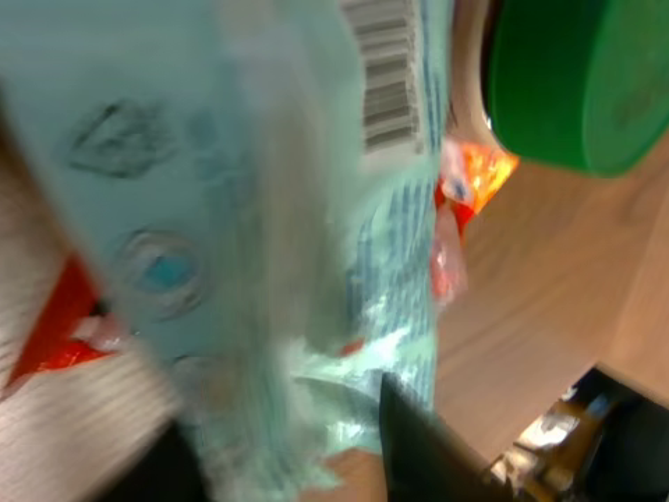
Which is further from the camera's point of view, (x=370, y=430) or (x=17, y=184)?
(x=17, y=184)

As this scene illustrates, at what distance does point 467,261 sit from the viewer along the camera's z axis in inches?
10.81

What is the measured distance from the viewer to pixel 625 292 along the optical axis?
529 millimetres

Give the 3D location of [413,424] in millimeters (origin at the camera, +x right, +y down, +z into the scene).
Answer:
(12, 27, 73)

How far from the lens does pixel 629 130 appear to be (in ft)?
0.403

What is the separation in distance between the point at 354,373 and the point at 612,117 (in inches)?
3.42

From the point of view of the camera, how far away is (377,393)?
0.283 ft

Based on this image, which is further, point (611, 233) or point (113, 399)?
point (611, 233)

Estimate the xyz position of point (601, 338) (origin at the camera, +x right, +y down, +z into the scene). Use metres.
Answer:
(0.300, 0.099, 0.545)

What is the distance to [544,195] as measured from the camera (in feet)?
1.003

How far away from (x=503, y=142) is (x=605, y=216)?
322 mm

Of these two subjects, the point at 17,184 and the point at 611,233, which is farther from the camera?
the point at 611,233

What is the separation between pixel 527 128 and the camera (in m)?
0.115

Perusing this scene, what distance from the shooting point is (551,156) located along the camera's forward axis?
120mm

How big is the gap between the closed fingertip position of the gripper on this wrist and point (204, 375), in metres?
0.026

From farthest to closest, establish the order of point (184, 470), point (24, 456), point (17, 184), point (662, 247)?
point (662, 247) → point (24, 456) → point (17, 184) → point (184, 470)

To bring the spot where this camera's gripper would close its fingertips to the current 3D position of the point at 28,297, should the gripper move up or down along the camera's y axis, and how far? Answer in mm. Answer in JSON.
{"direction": "up", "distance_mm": 21}

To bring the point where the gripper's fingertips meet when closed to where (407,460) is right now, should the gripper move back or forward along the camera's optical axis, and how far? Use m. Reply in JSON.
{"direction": "back", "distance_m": 0.029}

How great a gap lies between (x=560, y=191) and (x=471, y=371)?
0.141m

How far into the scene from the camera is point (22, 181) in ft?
0.357

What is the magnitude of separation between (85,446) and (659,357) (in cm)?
59.4

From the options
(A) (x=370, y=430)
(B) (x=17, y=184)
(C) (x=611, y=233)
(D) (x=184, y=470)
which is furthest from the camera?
(C) (x=611, y=233)

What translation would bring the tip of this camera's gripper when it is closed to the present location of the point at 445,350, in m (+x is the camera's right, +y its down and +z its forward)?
(0.081, 0.030, 0.207)

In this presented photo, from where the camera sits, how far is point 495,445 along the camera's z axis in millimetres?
455

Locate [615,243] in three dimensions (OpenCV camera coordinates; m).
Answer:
(0.254, -0.007, 0.440)

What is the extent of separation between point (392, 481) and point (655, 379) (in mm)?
602

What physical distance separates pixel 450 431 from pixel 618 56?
318 mm
